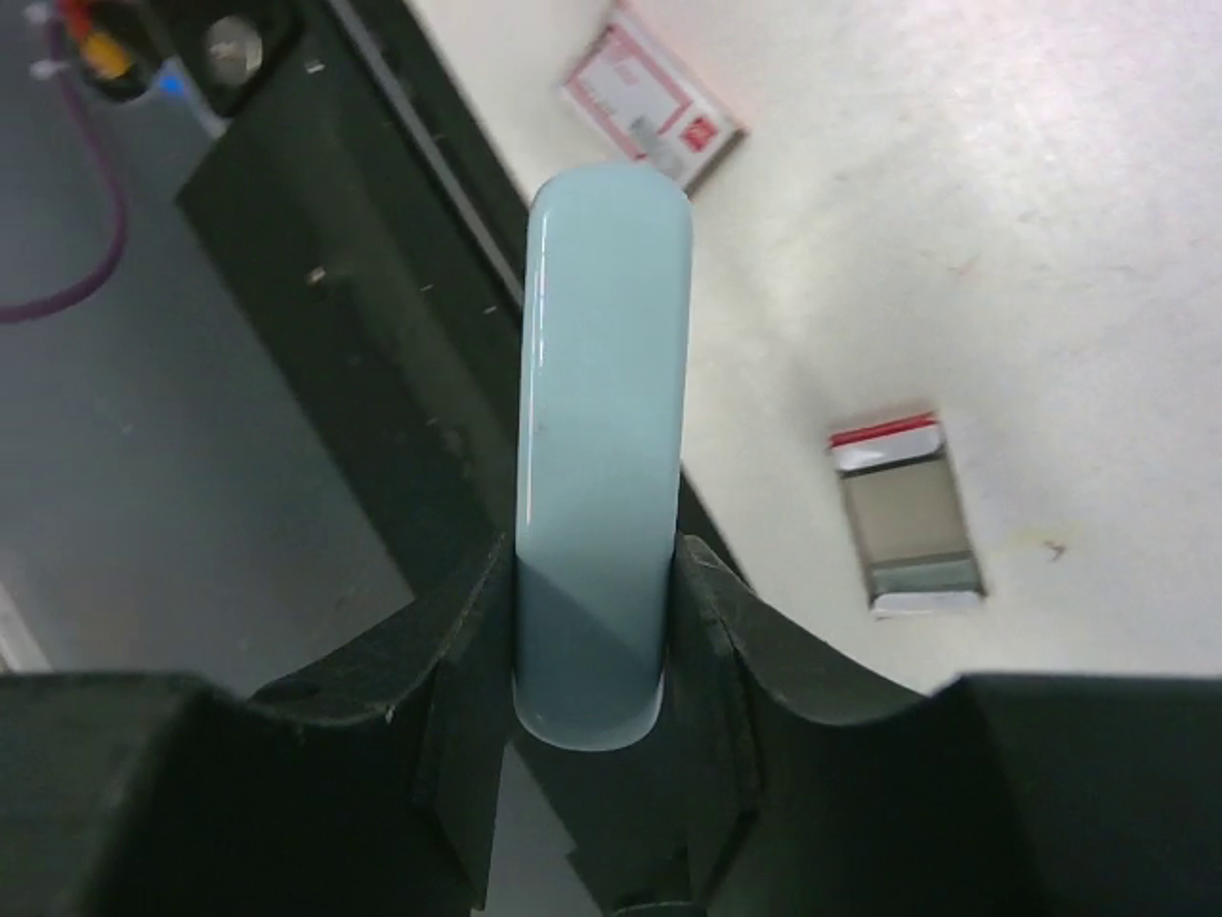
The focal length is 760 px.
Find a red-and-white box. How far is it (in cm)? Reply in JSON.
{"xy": [631, 86], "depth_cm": 26.9}
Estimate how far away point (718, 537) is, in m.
0.309
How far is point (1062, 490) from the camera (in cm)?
25.2
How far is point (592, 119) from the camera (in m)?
0.278
